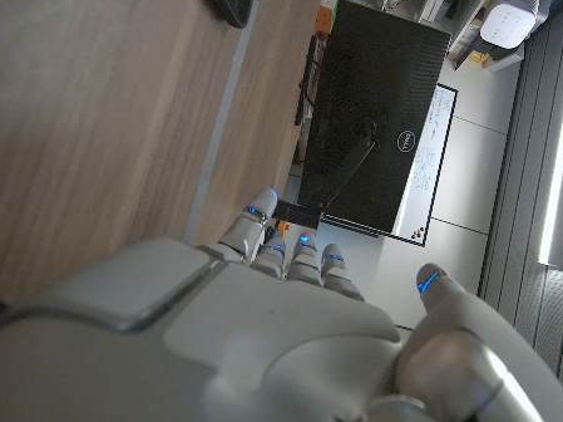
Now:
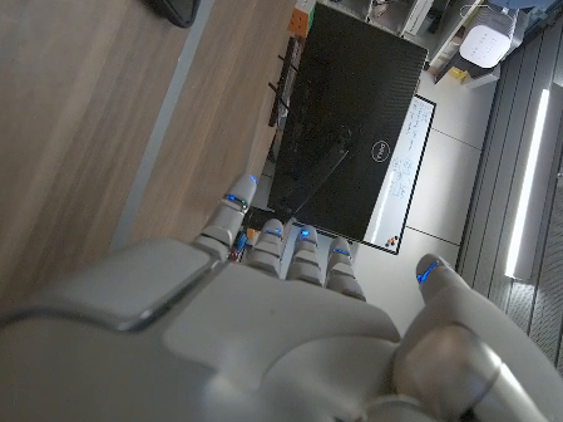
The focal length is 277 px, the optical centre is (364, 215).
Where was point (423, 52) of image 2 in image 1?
[446, 37]
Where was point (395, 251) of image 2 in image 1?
[422, 243]
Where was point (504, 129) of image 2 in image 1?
[531, 111]
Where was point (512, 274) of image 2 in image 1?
[546, 261]
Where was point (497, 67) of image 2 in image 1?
[521, 46]
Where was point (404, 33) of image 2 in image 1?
[421, 20]
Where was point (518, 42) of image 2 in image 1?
[543, 17]
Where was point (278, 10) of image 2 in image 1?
[307, 10]
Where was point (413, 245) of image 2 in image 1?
[439, 236]
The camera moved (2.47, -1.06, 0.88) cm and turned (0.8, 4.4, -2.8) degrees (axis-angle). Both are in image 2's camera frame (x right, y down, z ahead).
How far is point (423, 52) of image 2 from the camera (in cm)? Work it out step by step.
Match in image 1: (446, 37)
Lens distortion: small, but non-square pixels can throw off triangulation
Depth ≈ 81.5 cm
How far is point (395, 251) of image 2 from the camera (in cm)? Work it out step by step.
Match in image 1: (422, 243)
Lens distortion: small
Corrected for the turn = (422, 243) rotated by (-0.8, -4.4, 2.8) degrees = (399, 249)
Parallax in x = 399 − 395 = 4 px, too small to triangulate
Depth ≈ 201.4 cm
